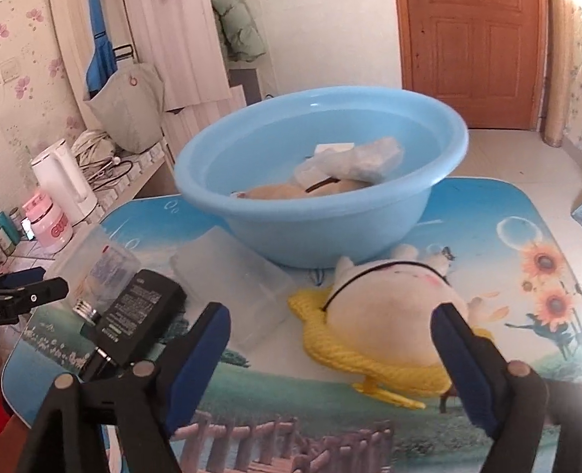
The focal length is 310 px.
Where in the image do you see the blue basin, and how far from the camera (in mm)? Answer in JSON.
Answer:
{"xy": [315, 206], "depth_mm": 160}

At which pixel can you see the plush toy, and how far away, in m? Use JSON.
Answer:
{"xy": [394, 304], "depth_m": 0.138}

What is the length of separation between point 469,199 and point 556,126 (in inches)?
65.41

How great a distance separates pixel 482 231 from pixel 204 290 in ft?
0.805

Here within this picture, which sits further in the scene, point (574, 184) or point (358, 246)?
point (574, 184)

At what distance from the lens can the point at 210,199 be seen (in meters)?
0.186

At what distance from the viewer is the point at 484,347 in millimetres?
73

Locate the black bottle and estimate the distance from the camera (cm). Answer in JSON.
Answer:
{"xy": [138, 309], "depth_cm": 22.9}

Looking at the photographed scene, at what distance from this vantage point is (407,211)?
8.28 inches

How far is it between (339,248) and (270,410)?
0.121 meters

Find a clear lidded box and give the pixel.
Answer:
[238, 285]

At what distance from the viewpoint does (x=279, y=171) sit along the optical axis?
1.173 ft

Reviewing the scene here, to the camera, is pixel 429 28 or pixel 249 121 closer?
pixel 249 121

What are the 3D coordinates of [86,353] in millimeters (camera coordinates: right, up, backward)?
(-198, -111, -230)

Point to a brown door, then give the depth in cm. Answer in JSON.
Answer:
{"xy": [463, 10], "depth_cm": 105.7}

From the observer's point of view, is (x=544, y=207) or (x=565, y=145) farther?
(x=565, y=145)

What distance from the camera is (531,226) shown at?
23.1 cm

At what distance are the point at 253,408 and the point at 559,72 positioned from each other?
75.39 inches

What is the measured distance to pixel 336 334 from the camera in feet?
0.474

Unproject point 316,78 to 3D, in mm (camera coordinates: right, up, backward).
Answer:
(117, 856, -1508)

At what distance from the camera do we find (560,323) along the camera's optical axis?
0.504 ft

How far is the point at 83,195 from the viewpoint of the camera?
672 mm
